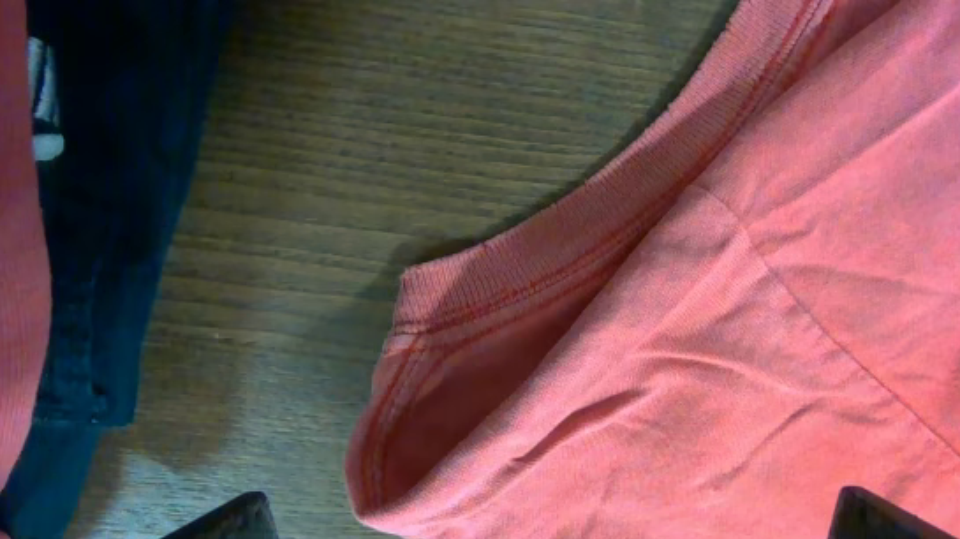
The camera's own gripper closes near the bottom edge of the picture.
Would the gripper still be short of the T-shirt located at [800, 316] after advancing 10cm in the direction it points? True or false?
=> False.
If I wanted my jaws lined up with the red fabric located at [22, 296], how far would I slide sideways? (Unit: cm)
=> 9.5cm to the left.
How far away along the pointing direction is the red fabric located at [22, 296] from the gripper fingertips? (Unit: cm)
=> Approx. 2.2cm.
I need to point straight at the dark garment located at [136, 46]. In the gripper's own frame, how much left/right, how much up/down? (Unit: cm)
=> 8.2cm to the left and 7.1cm up.
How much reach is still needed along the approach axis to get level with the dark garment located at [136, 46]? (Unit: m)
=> Approx. 0.052m.
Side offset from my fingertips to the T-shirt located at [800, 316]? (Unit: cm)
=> 7.1cm to the right.
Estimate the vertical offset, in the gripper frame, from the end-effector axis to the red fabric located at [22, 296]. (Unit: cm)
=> 3.1cm up.
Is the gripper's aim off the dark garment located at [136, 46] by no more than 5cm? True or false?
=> False.
